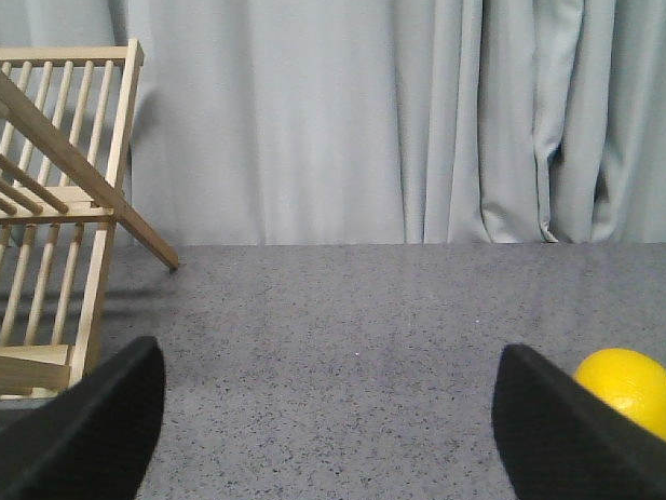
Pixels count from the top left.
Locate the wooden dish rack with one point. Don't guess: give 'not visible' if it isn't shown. (53, 215)
